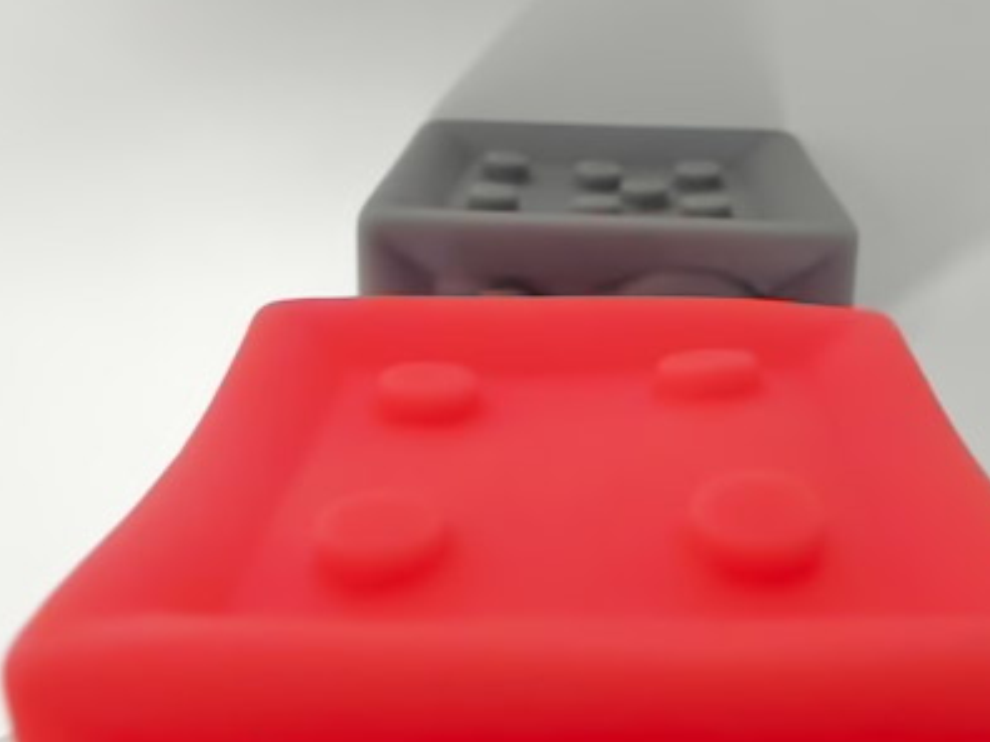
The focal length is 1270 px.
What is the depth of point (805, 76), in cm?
18.0
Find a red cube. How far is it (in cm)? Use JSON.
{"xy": [502, 592], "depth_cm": 6.6}
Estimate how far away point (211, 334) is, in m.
0.193
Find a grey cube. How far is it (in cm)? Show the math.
Position in the image: (487, 209)
Endpoints: (364, 206), (848, 215)
Span in the image = √((848 - 364)² + (215 - 206)²) = 484 px
Physical span ≈ 5.3 cm
Depth = focal length × physical span / span in the image = 1270 × 5.3 / 484 = 13.9 cm
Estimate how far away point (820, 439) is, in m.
0.084
